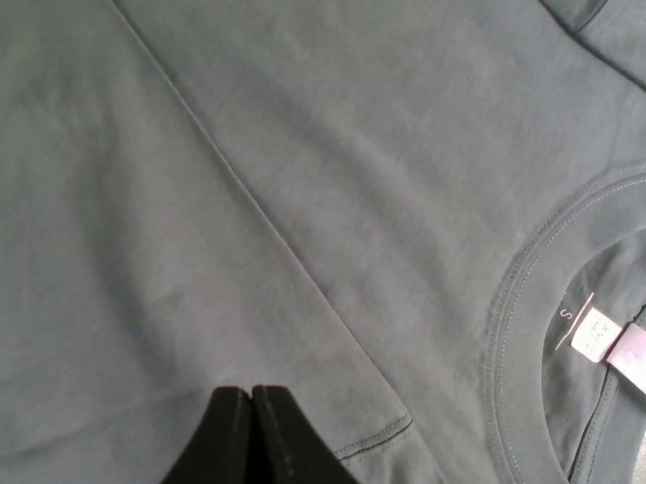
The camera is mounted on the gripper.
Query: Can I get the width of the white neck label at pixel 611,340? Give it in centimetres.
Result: About 1.8 cm.
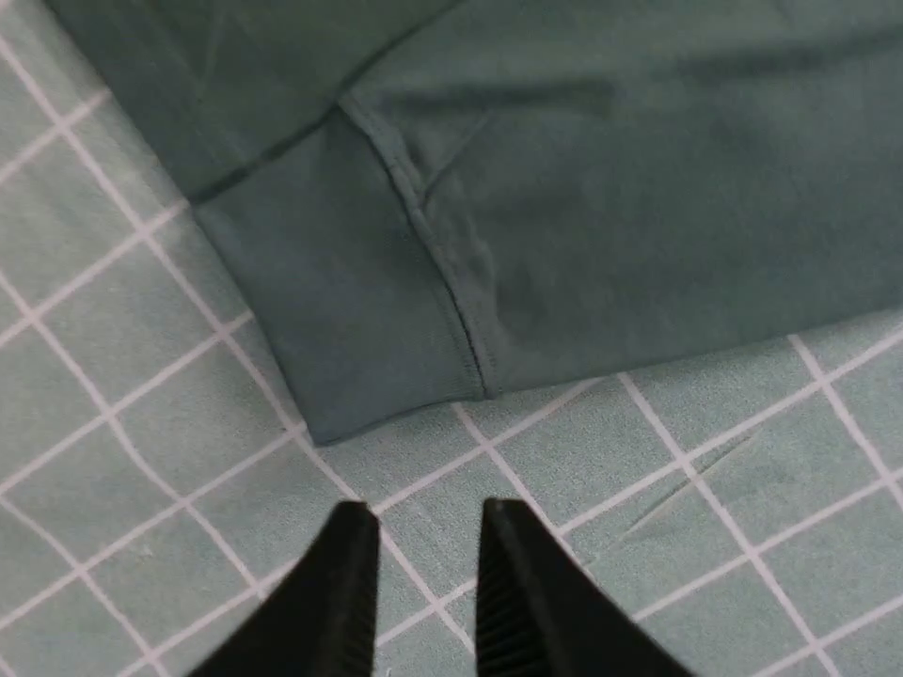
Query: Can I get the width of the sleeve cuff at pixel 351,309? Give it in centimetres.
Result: About 5.3 cm.
